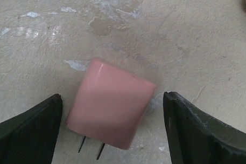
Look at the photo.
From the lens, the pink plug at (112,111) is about 131 mm away.
